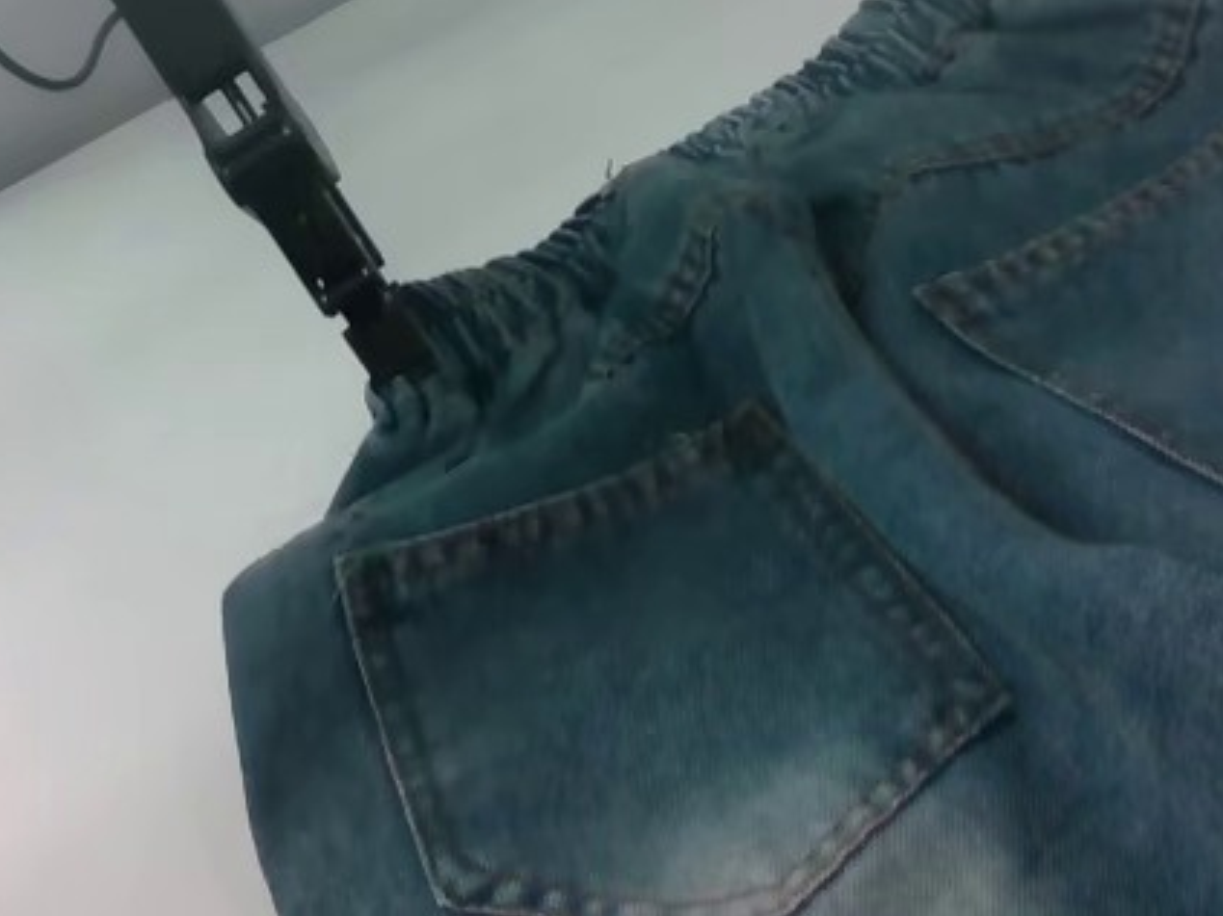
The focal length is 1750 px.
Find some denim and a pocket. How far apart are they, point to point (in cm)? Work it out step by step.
Denim: pixel (805, 550), depth: about 37.0 cm
Pocket: pixel (657, 686), depth: about 35.6 cm
Offset across the image: about 4.2 cm
Depth offset = 37.0 - 35.6 = 1.4 cm
Total distance = sqrt(offset across the image^2 + depth offset^2) = sqrt(4.2^2 + 1.4^2) = 4.4 cm
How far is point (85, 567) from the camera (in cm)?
50.4
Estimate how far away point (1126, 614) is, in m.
0.310
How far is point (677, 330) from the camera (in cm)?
44.8
